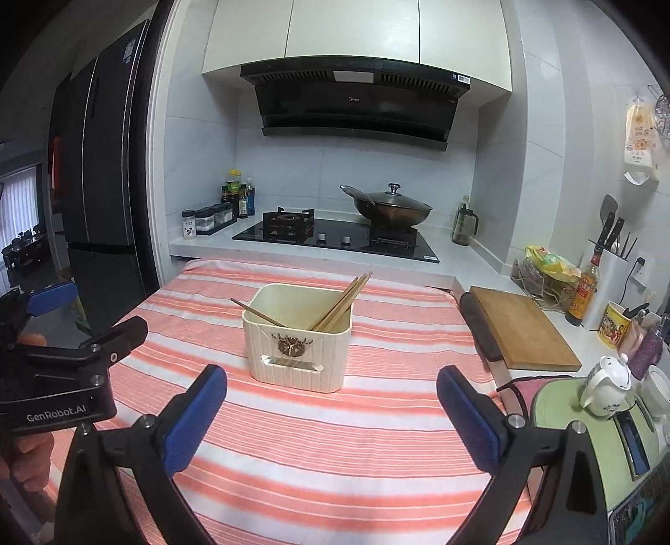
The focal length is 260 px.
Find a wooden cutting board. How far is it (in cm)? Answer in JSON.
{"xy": [529, 341], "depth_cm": 40.4}
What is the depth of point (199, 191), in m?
0.97
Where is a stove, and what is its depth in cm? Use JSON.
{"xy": [282, 227], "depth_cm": 100.4}
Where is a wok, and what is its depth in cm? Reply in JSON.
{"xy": [389, 208], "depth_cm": 84.9}
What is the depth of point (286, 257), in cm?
78.6
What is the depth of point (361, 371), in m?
0.44
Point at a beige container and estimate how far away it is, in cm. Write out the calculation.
Position in the image: (294, 356)
Opposite edges: (244, 330), (349, 343)
Size in pixels = sqrt((349 - 244)**2 + (343 - 330)**2) = 106 px
Actual size ~ 15.2 cm
Distance = focal length * actual size / size in pixels = 260 * 15.2 / 106 = 37.3 cm
